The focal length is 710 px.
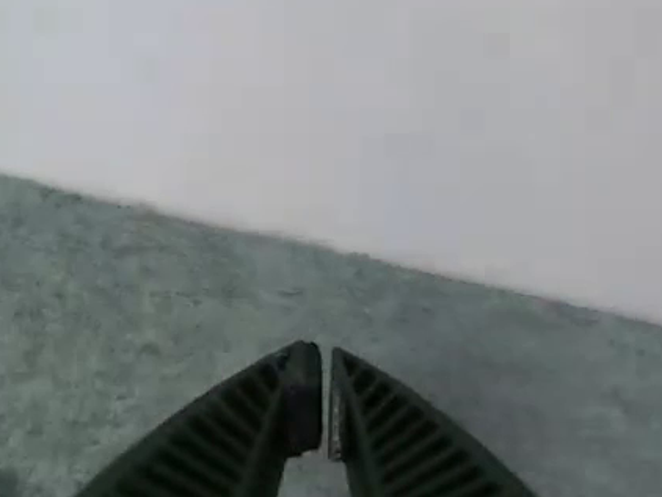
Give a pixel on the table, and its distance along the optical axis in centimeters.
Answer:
(565, 375), 46.0 centimeters

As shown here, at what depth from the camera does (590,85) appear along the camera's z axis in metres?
0.378

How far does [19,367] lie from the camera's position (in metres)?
0.368

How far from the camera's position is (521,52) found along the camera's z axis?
365 mm

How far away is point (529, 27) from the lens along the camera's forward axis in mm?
354

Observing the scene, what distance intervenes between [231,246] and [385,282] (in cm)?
10.2

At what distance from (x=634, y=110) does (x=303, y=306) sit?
0.224m

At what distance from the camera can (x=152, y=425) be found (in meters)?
0.367

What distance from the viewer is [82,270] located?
409mm

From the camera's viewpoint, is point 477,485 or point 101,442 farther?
point 101,442

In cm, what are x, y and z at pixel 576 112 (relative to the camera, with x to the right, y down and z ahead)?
(13.9, -7.7, 39.2)

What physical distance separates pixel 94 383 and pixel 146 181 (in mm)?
133

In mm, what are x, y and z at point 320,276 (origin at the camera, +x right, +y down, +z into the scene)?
(-6, 18, 452)

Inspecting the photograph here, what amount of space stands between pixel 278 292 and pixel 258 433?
33.2 centimetres

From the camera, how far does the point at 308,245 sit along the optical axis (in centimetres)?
46.5

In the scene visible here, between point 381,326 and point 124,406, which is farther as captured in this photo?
point 381,326

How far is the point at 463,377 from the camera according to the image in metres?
0.437

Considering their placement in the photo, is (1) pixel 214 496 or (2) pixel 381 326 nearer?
(1) pixel 214 496
